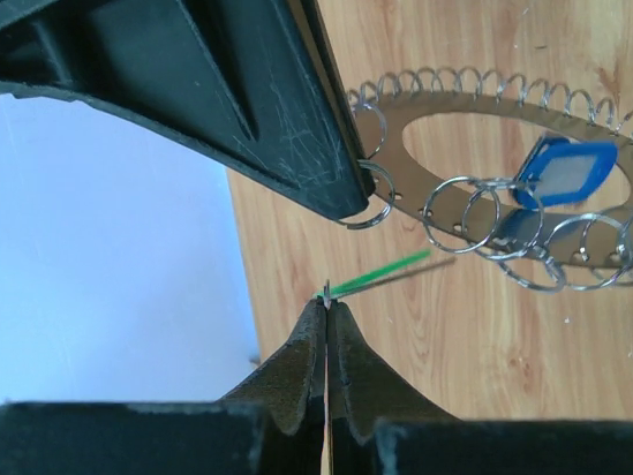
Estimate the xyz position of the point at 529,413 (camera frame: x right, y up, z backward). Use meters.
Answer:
(0.153, -0.126, -0.347)

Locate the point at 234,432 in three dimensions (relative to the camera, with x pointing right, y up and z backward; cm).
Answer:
(-0.5, -1.3, -3.3)

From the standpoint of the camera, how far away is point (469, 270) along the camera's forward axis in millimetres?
367

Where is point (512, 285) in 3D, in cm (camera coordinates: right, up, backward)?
(13.5, -3.3, -33.8)

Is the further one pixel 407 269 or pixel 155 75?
pixel 407 269

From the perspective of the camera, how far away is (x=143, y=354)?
655 millimetres

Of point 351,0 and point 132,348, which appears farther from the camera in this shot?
point 132,348

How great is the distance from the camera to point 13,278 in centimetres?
57.3

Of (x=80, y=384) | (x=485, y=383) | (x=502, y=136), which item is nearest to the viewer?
(x=502, y=136)

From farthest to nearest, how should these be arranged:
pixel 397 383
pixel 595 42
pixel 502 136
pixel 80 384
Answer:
1. pixel 80 384
2. pixel 502 136
3. pixel 595 42
4. pixel 397 383

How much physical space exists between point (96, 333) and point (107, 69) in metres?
0.56

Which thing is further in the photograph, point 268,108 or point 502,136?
point 502,136

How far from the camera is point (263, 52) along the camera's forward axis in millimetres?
128

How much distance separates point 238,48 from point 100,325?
0.58m

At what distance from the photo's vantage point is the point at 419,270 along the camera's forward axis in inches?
16.22

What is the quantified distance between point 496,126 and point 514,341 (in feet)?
0.49

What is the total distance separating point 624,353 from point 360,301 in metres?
0.25

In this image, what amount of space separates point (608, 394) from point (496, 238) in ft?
0.72

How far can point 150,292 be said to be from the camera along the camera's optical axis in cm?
65.7

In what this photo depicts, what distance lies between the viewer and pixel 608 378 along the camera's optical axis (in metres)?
0.29

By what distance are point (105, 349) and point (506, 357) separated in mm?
491

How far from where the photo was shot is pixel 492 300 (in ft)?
1.16

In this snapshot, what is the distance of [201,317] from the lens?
69.5 centimetres
